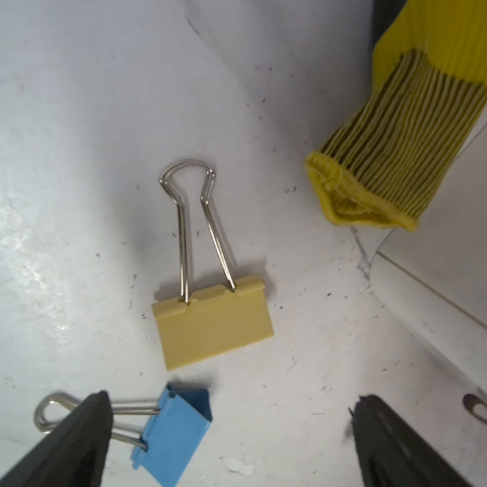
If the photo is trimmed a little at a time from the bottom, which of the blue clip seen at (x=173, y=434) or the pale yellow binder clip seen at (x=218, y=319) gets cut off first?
The blue clip

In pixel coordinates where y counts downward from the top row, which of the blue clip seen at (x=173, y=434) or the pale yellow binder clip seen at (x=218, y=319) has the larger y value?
The blue clip

